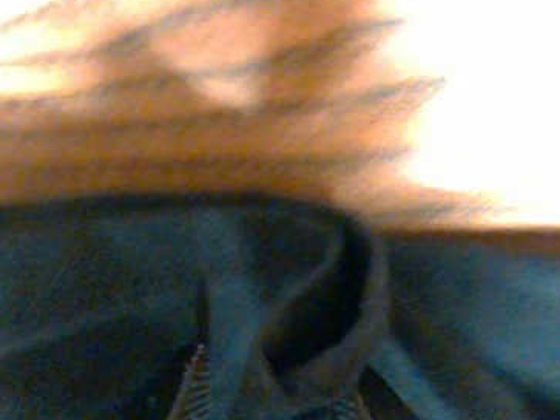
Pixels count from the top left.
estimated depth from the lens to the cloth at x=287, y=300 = 0.104 m
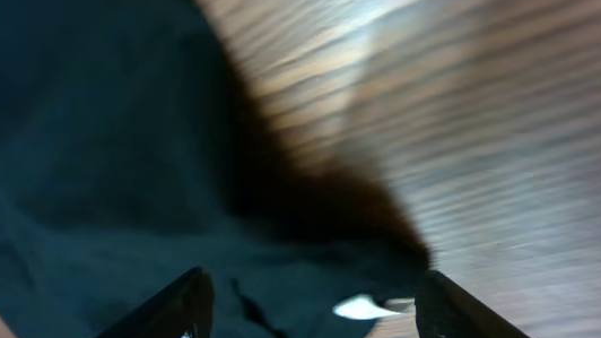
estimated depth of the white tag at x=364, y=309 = 0.204 m
